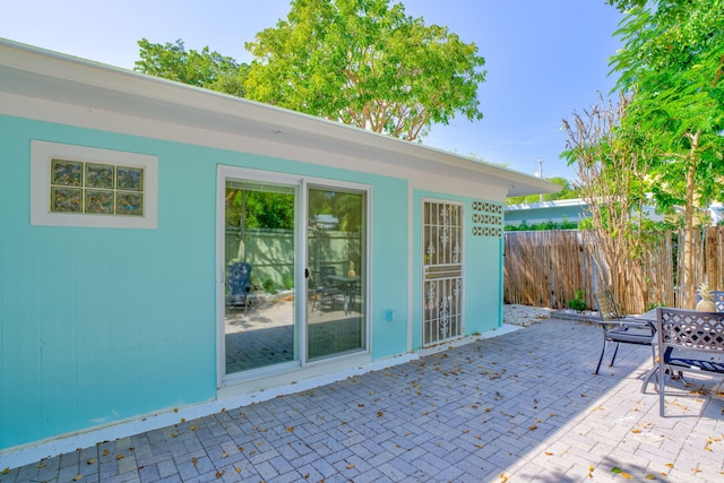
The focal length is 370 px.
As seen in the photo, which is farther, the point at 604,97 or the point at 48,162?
the point at 604,97

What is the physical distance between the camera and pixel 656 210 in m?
6.82

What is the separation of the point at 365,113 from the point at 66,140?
9435 mm

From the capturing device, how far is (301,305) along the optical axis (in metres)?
4.13

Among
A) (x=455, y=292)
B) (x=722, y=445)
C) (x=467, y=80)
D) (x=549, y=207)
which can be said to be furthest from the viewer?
(x=549, y=207)

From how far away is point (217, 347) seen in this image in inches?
141

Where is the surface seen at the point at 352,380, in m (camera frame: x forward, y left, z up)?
(4.17, 0.11, -1.56)

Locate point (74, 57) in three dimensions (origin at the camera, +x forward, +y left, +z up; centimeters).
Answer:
(229, 178, 114)

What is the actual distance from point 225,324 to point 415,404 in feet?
6.62

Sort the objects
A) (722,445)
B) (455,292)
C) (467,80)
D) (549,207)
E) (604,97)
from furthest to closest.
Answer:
(549,207) → (467,80) → (604,97) → (455,292) → (722,445)

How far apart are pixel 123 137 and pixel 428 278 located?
4124 millimetres

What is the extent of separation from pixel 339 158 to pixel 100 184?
2.39 metres

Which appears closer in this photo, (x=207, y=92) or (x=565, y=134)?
(x=207, y=92)

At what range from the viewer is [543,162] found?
31.3 m

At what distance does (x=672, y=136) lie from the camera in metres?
4.55

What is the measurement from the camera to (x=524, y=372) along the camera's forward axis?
14.5 ft

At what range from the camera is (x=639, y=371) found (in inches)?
175

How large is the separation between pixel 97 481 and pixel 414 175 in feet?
15.0

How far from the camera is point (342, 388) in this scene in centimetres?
394

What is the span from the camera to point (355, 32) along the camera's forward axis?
9.62m

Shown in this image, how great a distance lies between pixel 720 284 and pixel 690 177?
10.0ft

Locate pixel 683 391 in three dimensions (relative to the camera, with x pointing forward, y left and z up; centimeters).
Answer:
(379, -329, -154)

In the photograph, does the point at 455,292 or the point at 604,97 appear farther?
the point at 604,97
